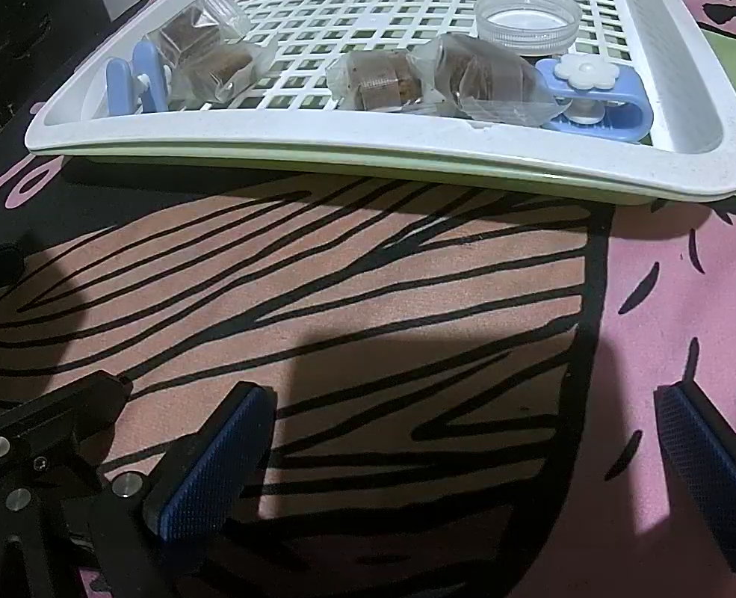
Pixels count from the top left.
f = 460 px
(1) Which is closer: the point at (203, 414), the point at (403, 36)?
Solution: point at (203, 414)
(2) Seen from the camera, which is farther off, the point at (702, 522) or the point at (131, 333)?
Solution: point at (131, 333)
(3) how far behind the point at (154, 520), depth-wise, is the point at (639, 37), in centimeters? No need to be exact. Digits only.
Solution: 10
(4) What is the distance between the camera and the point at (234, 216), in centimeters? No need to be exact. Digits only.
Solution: 16
